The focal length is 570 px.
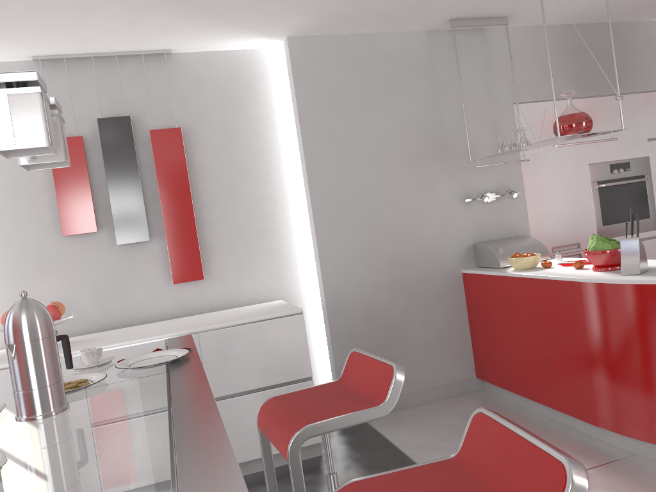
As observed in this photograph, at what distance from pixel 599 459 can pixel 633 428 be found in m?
0.22

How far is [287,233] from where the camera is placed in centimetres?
394

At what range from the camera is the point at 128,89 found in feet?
12.0

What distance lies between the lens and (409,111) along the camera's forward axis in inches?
157

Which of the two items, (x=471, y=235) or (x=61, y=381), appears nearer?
(x=61, y=381)

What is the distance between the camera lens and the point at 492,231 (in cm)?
416

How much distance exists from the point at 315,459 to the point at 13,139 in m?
2.67

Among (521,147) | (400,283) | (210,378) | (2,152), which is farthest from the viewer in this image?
(400,283)

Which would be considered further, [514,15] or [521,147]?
[514,15]

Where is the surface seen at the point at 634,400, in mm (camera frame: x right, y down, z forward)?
(1475, 741, 2733)

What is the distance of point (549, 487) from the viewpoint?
3.42ft

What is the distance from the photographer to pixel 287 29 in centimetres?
360

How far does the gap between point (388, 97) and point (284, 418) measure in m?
2.68

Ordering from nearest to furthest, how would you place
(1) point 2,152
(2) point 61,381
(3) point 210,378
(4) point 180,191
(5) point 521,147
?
(1) point 2,152 → (2) point 61,381 → (3) point 210,378 → (5) point 521,147 → (4) point 180,191

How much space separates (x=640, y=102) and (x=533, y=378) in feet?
8.43

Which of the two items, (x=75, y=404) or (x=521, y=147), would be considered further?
(x=521, y=147)

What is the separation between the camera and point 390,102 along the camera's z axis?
12.9ft

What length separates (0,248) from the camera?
3.44m

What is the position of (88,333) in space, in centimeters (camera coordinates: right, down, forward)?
(-151, 55, 358)

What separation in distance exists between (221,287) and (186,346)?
1912 mm

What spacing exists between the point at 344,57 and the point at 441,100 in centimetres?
77

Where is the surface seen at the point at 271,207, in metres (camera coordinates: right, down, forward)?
(-0.39, -0.27, 3.91)

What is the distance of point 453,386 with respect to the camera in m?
4.04
